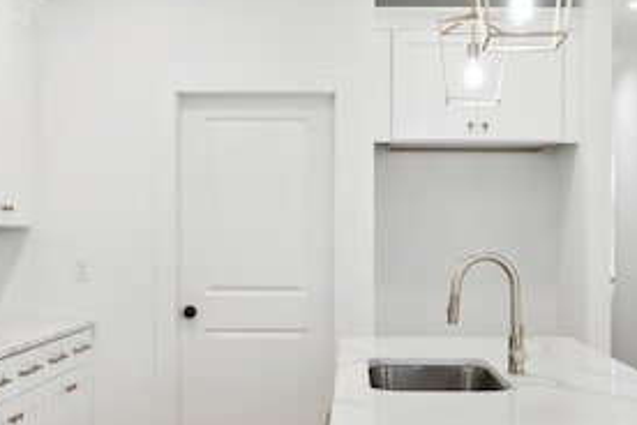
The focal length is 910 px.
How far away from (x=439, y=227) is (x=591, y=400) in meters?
2.70

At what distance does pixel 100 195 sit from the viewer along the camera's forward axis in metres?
4.55

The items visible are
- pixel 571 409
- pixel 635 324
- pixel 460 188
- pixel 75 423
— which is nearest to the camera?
pixel 571 409

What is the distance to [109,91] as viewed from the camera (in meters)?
4.56

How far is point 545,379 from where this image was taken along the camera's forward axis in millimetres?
2631

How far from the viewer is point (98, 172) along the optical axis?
4556 mm

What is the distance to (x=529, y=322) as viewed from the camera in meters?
4.88

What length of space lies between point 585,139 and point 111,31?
2414mm

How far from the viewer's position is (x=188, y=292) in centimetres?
462

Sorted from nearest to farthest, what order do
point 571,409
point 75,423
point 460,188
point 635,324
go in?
point 571,409
point 75,423
point 460,188
point 635,324

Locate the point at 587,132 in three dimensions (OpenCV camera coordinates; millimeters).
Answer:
(1343, -397, 4503)

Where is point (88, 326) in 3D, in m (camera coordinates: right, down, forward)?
(-1.10, 0.55, 4.43)

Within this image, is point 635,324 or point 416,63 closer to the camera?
point 416,63

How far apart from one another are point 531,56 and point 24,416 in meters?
2.91

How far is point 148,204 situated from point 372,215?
1.11m

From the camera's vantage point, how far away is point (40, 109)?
180 inches

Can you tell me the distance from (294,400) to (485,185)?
5.10ft

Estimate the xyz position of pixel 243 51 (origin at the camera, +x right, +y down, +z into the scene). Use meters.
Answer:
(-0.37, -0.80, 4.55)

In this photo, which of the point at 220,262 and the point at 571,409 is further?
the point at 220,262

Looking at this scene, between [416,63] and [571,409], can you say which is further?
[416,63]

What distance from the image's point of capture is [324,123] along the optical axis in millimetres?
4625

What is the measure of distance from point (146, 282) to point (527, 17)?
108 inches

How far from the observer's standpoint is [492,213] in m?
4.96
